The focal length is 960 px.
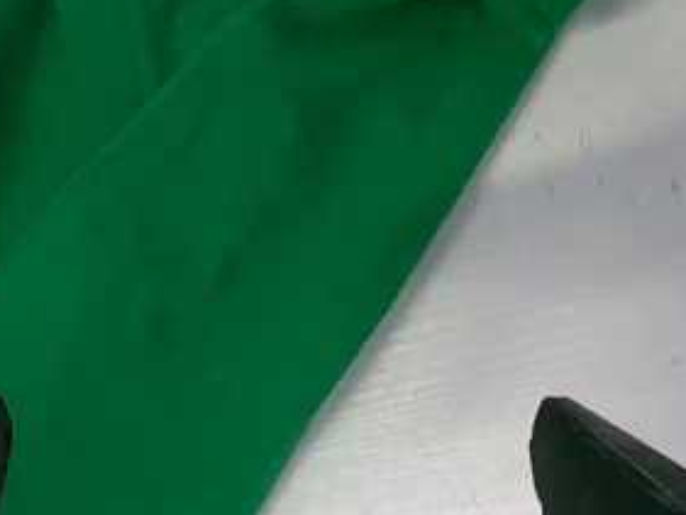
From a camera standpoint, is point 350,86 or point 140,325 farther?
point 140,325

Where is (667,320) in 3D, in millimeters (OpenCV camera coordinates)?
(77, 15, 231)

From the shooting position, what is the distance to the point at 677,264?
0.229 metres

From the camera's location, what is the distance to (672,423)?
23.5 centimetres

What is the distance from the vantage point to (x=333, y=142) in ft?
0.760

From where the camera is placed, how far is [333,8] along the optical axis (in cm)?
21.8

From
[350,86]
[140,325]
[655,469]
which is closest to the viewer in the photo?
[655,469]

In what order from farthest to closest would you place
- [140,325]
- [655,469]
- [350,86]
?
[140,325] → [350,86] → [655,469]

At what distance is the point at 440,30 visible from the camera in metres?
0.222

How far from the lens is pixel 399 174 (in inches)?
9.25

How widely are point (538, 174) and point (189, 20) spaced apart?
93 mm

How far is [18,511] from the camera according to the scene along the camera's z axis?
273mm

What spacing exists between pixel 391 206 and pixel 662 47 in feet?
0.235

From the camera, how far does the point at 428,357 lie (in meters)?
0.251

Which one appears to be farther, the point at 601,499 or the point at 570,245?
the point at 570,245

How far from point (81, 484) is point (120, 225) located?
79 millimetres

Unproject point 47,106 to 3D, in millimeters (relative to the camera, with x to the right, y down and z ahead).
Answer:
(-80, -41, 257)

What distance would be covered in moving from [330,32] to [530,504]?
0.130 m

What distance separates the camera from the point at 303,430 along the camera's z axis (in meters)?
0.259

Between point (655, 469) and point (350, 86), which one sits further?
point (350, 86)

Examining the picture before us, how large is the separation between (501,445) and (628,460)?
0.137 metres

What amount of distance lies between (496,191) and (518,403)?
55 millimetres

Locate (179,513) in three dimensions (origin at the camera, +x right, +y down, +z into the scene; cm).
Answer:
(-4.7, 7.3, 26.8)
